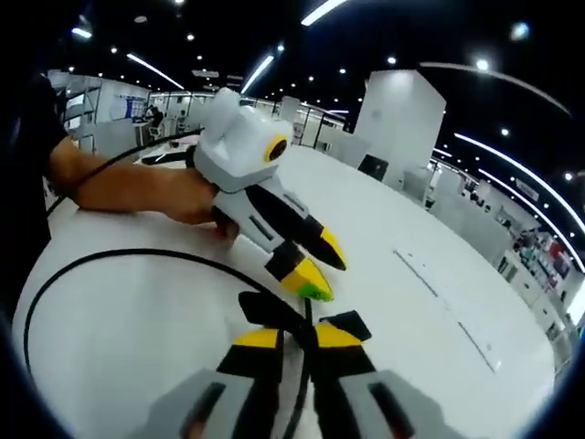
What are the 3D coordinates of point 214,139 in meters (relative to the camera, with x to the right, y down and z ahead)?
(-0.061, -0.069, 0.124)

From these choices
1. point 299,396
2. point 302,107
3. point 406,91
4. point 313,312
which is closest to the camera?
point 299,396

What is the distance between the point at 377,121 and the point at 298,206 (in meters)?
3.015

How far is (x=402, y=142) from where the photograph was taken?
2177 millimetres

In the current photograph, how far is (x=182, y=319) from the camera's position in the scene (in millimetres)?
122

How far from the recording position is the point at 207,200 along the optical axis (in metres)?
0.169

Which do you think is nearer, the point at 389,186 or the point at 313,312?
the point at 313,312

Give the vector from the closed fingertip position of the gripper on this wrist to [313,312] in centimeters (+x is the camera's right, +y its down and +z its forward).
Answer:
(0.7, 2.0, 3.9)

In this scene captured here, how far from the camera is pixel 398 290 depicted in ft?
0.723

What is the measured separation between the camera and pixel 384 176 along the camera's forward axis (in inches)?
94.63

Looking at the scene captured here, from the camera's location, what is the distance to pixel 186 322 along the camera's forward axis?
0.398 feet

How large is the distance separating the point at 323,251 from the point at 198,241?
144 mm

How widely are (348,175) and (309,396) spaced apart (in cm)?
92.9

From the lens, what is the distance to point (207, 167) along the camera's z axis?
13.7 cm

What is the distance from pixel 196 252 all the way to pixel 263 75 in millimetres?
6091

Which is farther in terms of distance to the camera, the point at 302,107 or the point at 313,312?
the point at 302,107

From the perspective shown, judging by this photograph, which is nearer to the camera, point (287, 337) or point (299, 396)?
point (299, 396)

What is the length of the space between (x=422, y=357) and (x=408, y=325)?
45 millimetres

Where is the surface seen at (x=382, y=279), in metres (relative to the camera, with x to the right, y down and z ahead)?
(0.119, 0.065, 0.235)

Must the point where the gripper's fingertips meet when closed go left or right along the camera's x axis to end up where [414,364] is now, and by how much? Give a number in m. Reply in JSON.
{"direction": "right", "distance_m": 0.104}

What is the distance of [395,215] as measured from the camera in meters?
0.515

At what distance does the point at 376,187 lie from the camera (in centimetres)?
81.0

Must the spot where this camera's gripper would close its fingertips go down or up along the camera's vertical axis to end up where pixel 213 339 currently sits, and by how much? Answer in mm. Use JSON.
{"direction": "down", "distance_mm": 26}

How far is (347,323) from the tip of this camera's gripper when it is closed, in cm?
6.0

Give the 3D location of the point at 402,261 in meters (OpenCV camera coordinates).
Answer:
(0.186, 0.051, 0.291)

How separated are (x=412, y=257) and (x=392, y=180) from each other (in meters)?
2.611

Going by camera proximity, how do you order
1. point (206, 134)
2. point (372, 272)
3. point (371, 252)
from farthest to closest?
point (371, 252), point (372, 272), point (206, 134)
